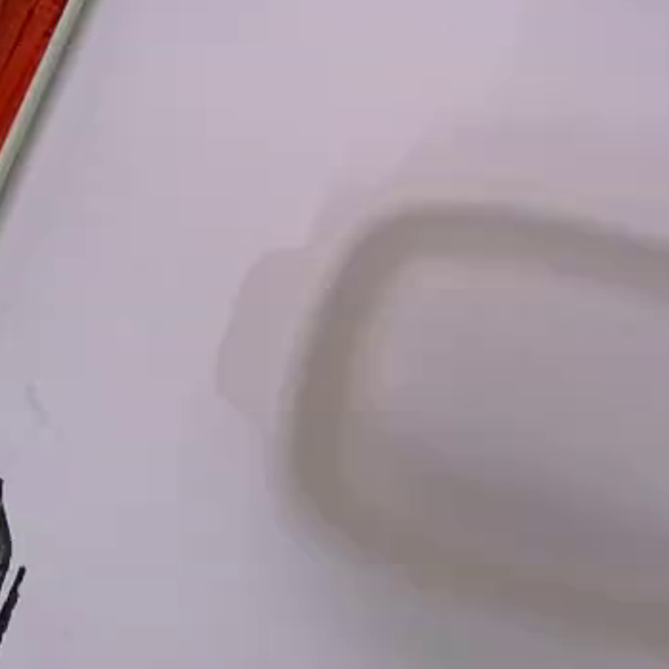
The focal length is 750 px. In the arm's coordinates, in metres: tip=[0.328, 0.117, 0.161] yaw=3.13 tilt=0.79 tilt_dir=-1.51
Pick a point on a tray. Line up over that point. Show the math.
Tray: pixel (39, 85)
Where the gripper would land: (411, 499)
Gap right in the image ≈ -0.162 m
Gap up in the image ≈ 0.178 m
Image right, in the arm's axes = (cos(yaw), sin(yaw)) = (cos(3.13), sin(3.13)) = (-1.000, 0.012)
Image up, in the arm's axes = (-sin(yaw), cos(yaw)) = (-0.012, -1.000)
Move = gap right × image right + gap up × image up = -0.162 × (-1.000, 0.012) + 0.178 × (-0.012, -1.000) = (0.160, -0.180) m
Goal = tip + move = (0.328, 0.117) + (0.160, -0.180) = (0.488, -0.063) m
Distance to move = √(0.160² + (-0.180)²) = 0.241 m
Lined up before the move (within 0.02 m)? 0.241 ≥ 0.02, so no
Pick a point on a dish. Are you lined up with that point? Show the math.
Dish: pixel (572, 402)
Where the gripper would land: (411, 499)
Gap right in the image ≈ 0.063 m
Gap up in the image ≈ 0.035 m
Image right, in the arm's axes = (cos(yaw), sin(yaw)) = (cos(3.13), sin(3.13)) = (-1.000, 0.012)
Image up, in the arm's axes = (-sin(yaw), cos(yaw)) = (-0.012, -1.000)
Move = gap right × image right + gap up × image up = 0.063 × (-1.000, 0.012) + 0.035 × (-0.012, -1.000) = (-0.063, -0.034) m
Goal = tip + move = (0.328, 0.117) + (-0.063, -0.034) = (0.265, 0.083) m
Distance to move = √((-0.063)² + (-0.034)²) = 0.072 m
Lined up (within 0.02 m)? 0.072 ≥ 0.02, so no
